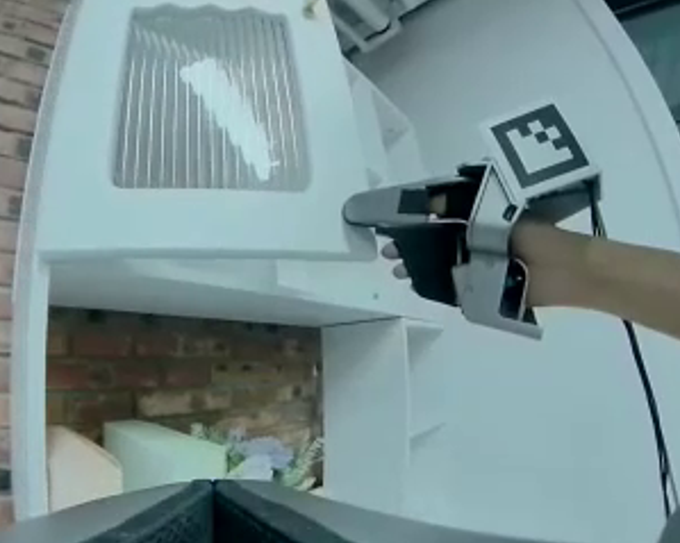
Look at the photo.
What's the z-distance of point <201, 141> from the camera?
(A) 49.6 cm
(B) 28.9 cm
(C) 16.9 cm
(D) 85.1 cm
B
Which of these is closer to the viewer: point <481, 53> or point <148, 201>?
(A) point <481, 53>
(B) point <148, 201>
B
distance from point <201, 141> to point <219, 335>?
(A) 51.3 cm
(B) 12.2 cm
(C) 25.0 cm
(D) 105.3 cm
A
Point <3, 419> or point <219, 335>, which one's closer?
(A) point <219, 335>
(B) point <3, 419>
B
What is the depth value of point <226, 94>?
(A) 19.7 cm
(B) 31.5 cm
B
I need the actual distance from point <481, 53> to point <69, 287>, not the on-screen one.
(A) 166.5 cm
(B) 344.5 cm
A
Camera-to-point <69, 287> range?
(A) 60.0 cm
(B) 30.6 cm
B
